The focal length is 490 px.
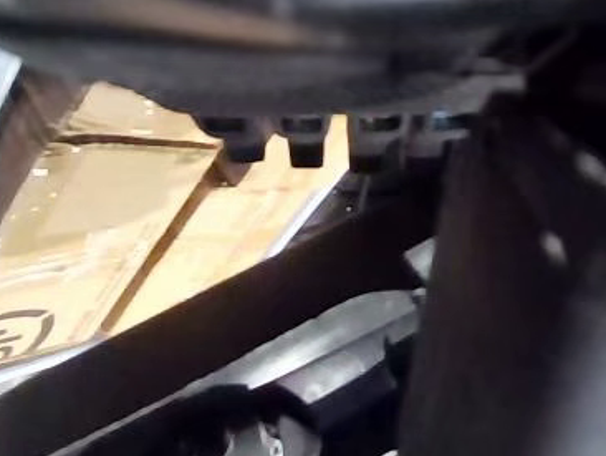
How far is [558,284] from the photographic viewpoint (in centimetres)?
4.8

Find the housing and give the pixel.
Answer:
(204,436)

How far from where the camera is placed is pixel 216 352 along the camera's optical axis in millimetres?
146

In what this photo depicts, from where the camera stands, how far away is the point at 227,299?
0.15m

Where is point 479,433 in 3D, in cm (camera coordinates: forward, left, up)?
(6.1, -2.2, -2.5)

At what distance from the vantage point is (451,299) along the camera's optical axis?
0.06 m

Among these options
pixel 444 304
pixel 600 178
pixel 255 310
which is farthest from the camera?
pixel 255 310

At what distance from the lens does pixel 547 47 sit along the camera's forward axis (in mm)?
54

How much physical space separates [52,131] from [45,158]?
2.1 cm

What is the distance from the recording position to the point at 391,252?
15.5 cm

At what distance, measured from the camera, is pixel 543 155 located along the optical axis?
49mm

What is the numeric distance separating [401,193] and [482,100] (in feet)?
0.30

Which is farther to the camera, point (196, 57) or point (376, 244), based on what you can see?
point (376, 244)

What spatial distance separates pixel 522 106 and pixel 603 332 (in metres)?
0.03

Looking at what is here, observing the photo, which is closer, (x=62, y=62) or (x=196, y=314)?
(x=62, y=62)

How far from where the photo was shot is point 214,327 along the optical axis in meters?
0.15

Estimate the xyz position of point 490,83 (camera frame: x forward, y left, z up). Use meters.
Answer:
(0.059, -0.024, 0.018)

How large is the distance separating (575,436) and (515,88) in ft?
0.13
